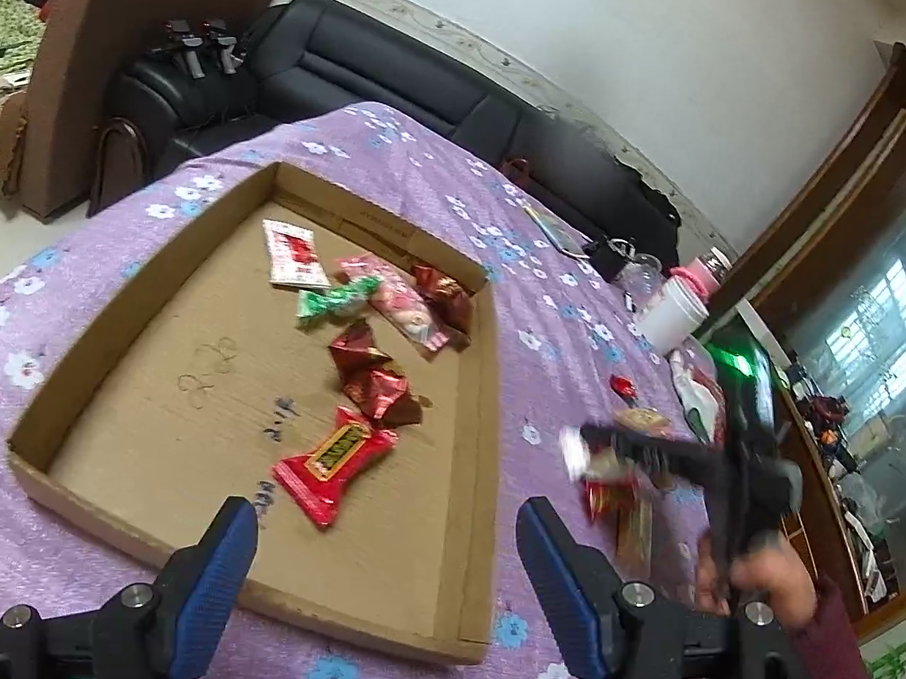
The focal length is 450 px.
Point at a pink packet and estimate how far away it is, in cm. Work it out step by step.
Pixel: (392, 299)
Edge pixels: (354, 256), (442, 346)
Apparent size = sqrt((442 - 354)^2 + (346 - 256)^2) = 126 px
Physical size ≈ 9.1 cm
Depth = focal length * physical size / apparent size = 450 * 9.1 / 126 = 32.5 cm
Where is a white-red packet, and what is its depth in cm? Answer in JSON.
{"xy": [295, 266], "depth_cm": 28.8}
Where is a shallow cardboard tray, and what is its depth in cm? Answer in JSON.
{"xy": [149, 424], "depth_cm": 18.8}
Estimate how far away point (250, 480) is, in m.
0.198
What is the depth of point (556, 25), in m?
1.226
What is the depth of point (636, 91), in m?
1.310
